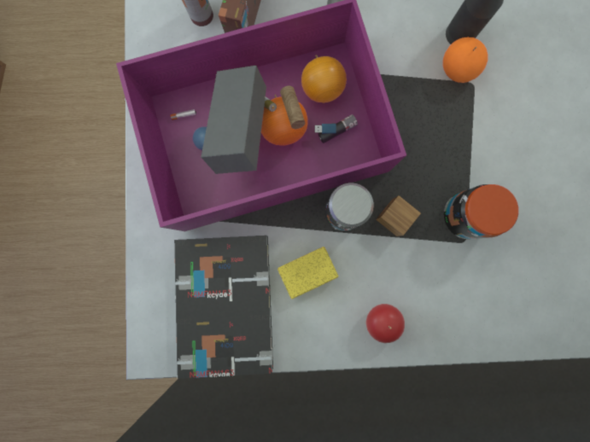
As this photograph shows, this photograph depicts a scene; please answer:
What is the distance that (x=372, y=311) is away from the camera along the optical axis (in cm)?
63.7

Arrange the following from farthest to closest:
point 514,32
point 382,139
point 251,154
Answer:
point 514,32
point 382,139
point 251,154

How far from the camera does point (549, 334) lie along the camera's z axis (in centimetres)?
66.5

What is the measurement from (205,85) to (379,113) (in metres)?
0.321

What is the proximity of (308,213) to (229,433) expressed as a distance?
397mm

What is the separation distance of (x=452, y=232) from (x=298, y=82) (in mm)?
387

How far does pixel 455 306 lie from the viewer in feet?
2.205

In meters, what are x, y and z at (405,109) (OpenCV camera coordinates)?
(0.202, -0.204, 0.701)

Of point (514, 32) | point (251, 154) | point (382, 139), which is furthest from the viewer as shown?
point (514, 32)

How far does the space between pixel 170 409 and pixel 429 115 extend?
0.756 metres

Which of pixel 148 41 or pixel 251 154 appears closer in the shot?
pixel 251 154

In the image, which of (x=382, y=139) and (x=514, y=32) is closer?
(x=382, y=139)

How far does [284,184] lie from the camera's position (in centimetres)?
69.2

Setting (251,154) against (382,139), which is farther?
(382,139)

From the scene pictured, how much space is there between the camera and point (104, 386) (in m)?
1.522

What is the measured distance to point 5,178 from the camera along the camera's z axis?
1596 millimetres

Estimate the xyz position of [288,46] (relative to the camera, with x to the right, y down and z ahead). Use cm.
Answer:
(-1.2, -30.3, 67.0)

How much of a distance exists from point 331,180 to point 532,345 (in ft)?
1.504

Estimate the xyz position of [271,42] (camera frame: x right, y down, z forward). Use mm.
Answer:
(-39, -297, 642)

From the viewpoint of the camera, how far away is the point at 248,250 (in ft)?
2.170

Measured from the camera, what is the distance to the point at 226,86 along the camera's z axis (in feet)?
1.912

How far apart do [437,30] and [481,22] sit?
9.9 cm

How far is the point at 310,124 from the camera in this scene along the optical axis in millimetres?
700
